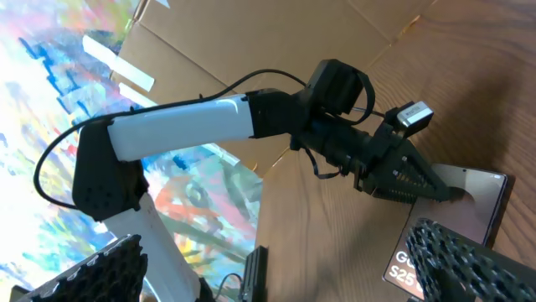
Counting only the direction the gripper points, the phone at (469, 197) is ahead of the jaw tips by 193mm.
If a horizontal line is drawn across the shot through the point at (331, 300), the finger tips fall above it.
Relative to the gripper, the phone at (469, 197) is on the right.
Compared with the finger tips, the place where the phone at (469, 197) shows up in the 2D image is higher.
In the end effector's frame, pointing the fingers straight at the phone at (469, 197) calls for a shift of 237mm to the right and 111mm down.
